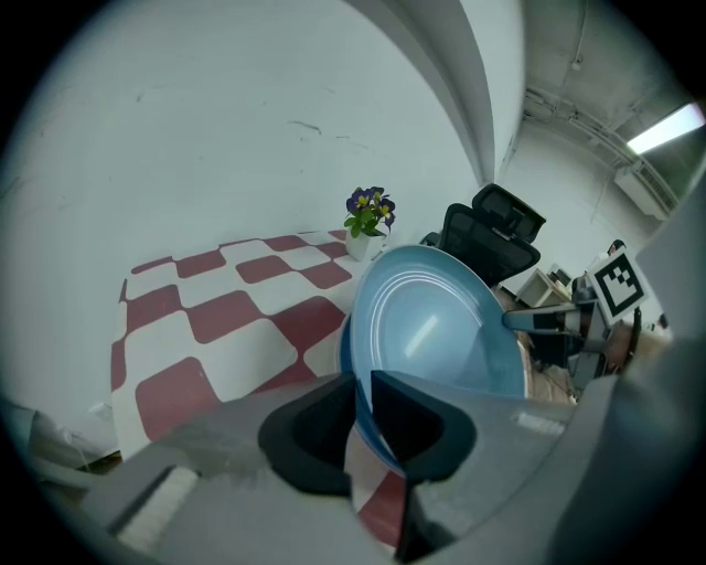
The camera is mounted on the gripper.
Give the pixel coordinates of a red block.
red block not visible
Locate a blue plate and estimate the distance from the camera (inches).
(x=436, y=326), 6.7 in
